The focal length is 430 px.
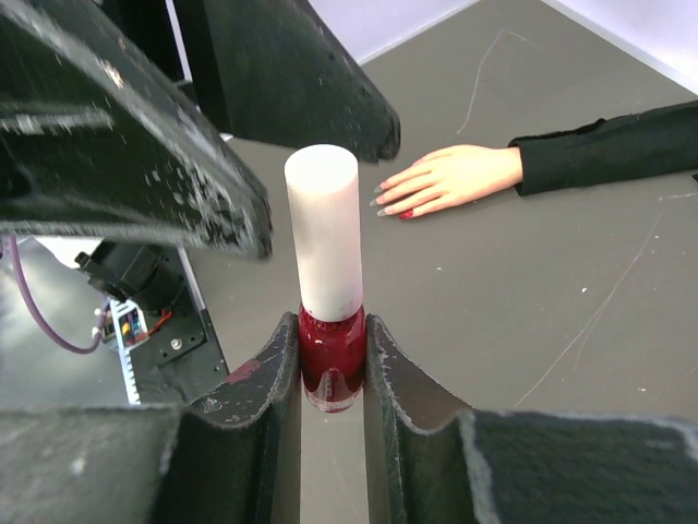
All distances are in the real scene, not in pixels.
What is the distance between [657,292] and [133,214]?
52.6 cm

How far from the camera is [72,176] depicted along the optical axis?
0.09 metres

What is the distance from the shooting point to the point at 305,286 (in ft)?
0.35

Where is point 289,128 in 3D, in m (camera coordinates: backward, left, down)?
(-0.126, 0.018, -0.041)

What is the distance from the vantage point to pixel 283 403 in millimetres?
77

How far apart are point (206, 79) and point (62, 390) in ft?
1.93

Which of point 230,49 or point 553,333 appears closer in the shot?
point 230,49

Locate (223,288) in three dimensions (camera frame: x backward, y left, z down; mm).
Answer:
(-584, 172, 32)

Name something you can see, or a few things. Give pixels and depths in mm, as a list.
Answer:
- small red polish bottle (331,355): 115 mm
- tall white cap (324,235): 91 mm

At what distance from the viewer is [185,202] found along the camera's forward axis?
78 mm

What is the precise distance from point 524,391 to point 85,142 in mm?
452

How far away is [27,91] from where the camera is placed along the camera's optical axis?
81mm

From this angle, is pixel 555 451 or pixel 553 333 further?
pixel 553 333

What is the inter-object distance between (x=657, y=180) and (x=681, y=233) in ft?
0.25

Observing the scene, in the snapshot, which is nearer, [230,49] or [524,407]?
[230,49]

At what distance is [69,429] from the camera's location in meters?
0.03

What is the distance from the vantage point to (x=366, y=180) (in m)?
0.61

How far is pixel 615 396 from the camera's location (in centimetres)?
41.6
